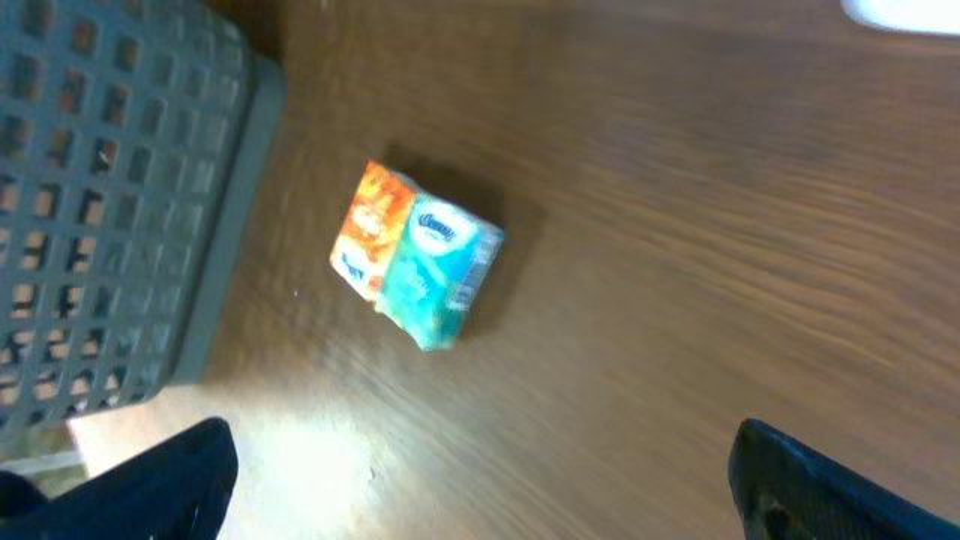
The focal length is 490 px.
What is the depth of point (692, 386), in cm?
21.2
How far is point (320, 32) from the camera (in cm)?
40.6
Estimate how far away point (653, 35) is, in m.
0.237
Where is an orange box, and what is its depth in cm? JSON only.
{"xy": [381, 204], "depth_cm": 29.8}
